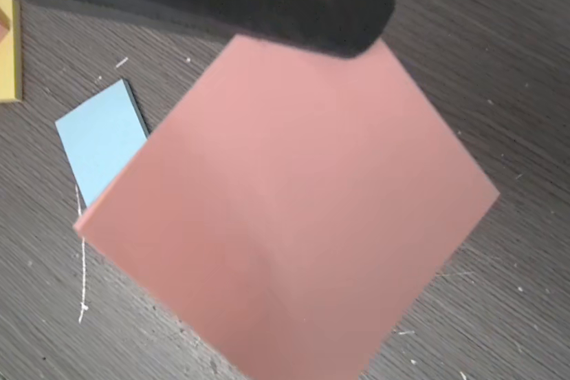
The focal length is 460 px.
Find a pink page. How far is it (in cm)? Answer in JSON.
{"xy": [300, 197], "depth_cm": 10.4}
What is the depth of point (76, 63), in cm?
28.3
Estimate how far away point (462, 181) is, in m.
0.121
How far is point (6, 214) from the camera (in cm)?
29.7
